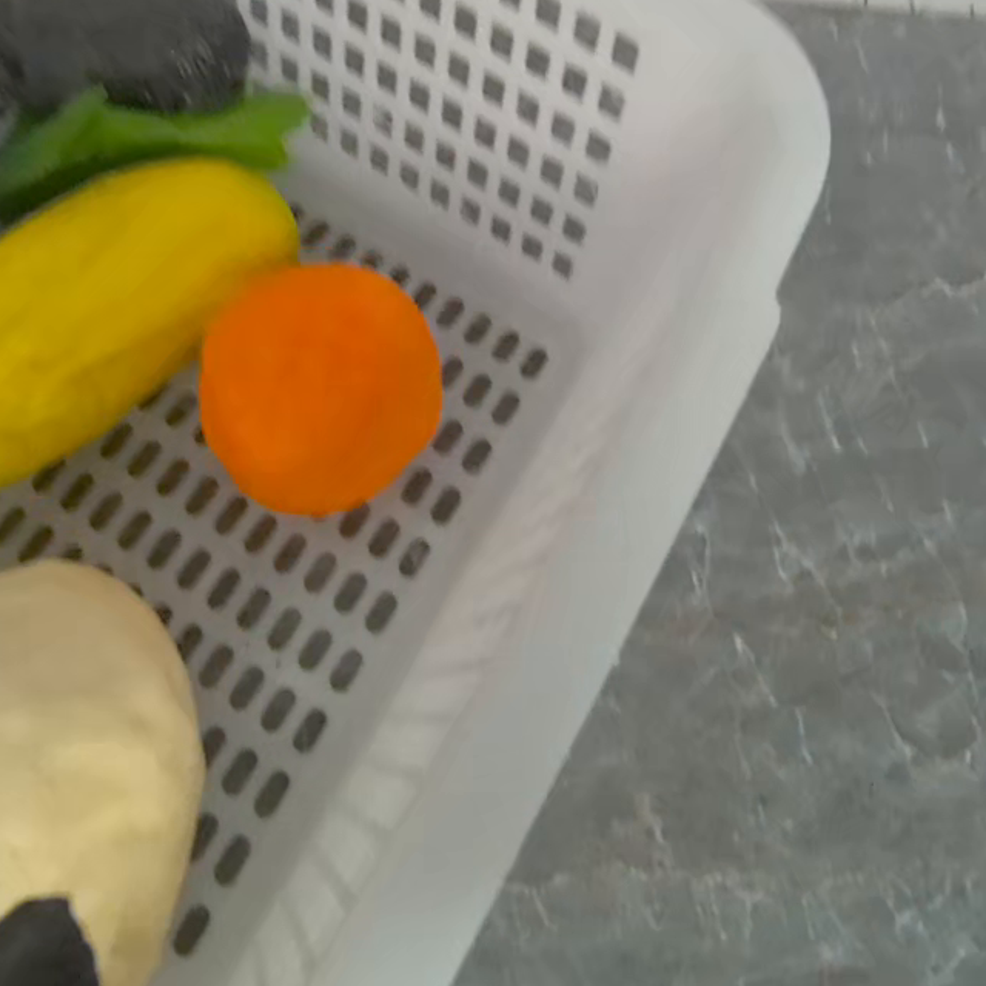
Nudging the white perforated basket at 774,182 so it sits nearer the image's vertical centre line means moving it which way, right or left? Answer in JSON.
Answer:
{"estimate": "left"}
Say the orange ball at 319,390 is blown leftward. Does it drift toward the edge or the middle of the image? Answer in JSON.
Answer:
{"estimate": "the edge"}
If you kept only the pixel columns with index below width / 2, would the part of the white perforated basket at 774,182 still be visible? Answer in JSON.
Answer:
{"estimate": "no"}
